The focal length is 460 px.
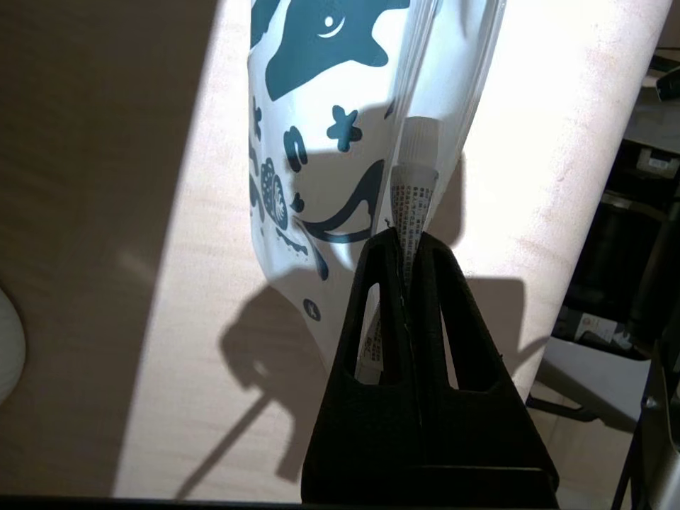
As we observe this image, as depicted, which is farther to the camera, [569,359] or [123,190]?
[569,359]

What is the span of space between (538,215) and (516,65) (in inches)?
2.78

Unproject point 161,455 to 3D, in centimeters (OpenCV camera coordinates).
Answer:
(-9.9, 11.2, 25.8)

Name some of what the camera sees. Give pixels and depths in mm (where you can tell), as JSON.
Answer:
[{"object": "small white capped tube", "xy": [413, 176], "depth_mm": 118}, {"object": "bag", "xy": [307, 142]}]

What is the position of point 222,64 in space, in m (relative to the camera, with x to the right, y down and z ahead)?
(-0.056, -0.091, 0.225)

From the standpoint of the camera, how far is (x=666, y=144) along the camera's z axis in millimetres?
637

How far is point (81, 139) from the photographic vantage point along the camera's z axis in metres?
0.24

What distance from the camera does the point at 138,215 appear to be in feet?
0.79

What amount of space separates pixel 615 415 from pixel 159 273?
79.5 cm

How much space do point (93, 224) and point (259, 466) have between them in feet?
0.51

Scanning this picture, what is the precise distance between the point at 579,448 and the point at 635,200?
23.54 inches

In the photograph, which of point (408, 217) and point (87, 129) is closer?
point (408, 217)

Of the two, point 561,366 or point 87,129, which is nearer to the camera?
point 87,129

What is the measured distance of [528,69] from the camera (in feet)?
0.69

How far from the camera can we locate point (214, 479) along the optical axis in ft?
0.84

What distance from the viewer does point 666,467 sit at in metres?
0.33

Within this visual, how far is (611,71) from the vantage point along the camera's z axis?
208 mm

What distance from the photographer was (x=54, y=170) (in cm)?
24.2
